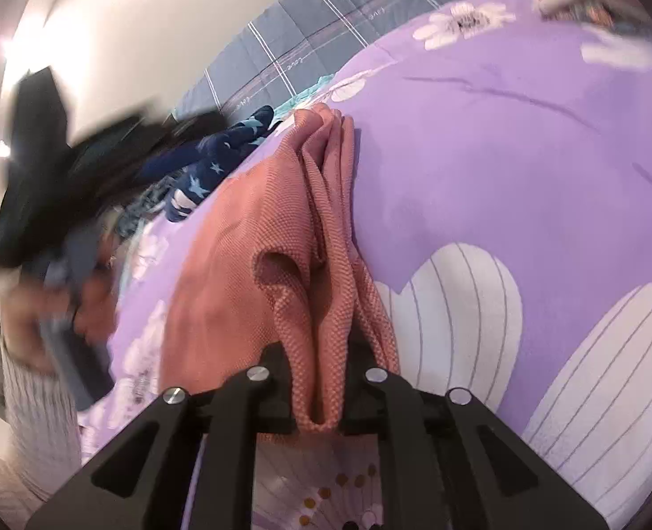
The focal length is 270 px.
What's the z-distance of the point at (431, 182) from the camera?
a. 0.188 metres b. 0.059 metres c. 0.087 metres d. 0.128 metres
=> d
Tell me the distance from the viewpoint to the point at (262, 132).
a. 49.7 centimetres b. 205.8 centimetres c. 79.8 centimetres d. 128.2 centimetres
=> a
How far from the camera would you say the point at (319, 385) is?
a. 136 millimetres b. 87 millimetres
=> b
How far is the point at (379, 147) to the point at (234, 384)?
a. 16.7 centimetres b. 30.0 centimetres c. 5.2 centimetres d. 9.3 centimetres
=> a
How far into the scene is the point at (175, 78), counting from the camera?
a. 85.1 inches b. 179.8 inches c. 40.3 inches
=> c
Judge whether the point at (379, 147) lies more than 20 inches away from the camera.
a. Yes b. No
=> b
